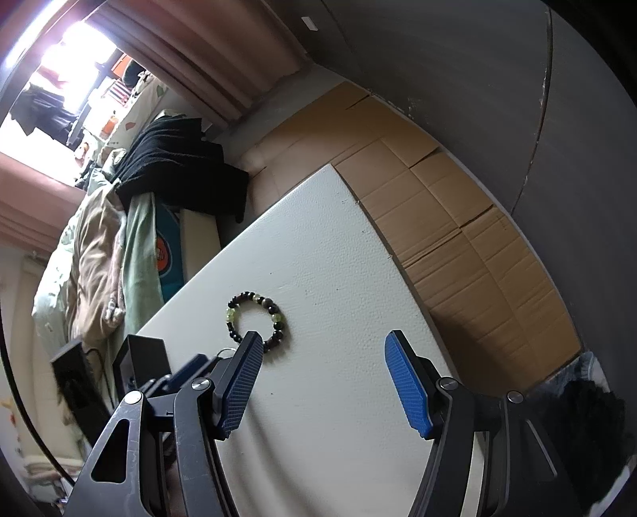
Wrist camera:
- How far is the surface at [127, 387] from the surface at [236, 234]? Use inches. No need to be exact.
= 30
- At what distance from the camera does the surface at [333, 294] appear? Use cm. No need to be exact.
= 18
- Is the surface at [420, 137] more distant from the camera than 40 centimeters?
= Yes.
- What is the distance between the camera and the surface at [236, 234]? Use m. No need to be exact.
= 0.95
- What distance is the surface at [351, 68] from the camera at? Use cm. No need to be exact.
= 76
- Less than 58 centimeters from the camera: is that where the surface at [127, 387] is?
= Yes.
